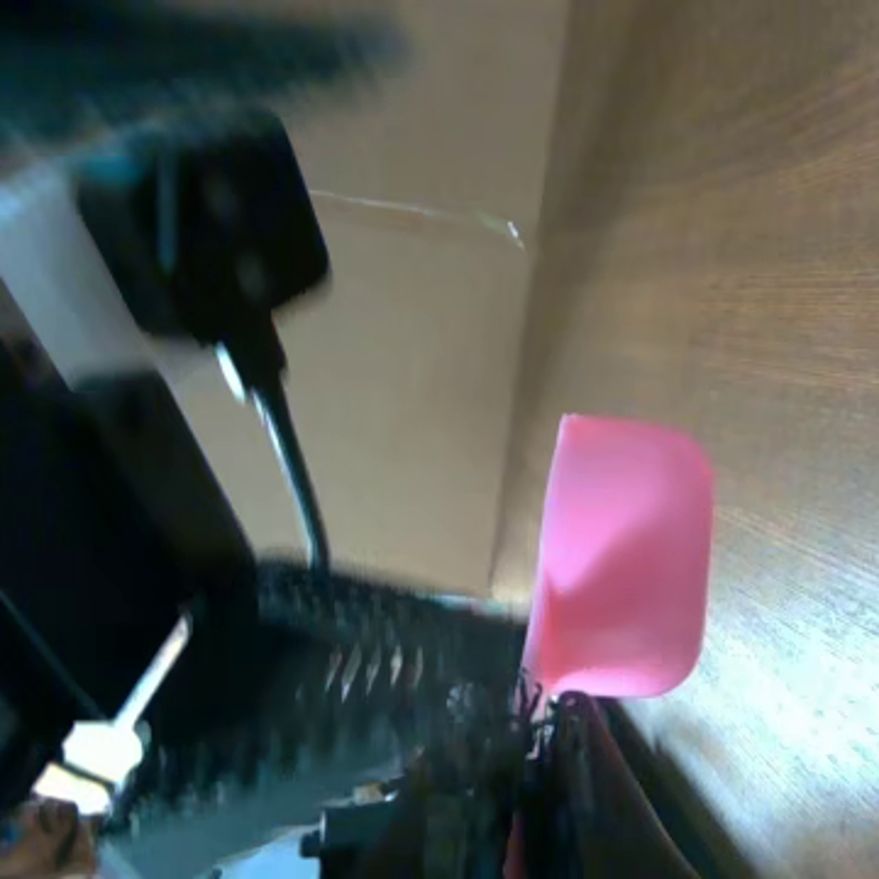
How long is the pink scoop from one end to the other?
A: 0.7 cm
B: 2.2 cm
C: 1.3 cm
D: 3.9 cm
Answer: D
How wide is the pink scoop, so I know how far to open the claw?
A: 4.7 cm
B: 1.1 cm
C: 2.3 cm
Answer: C
How far into the scene is the pink scoop, counting from the camera?
A: 15.5 cm
B: 22.6 cm
C: 32.9 cm
D: 10.6 cm
Answer: D
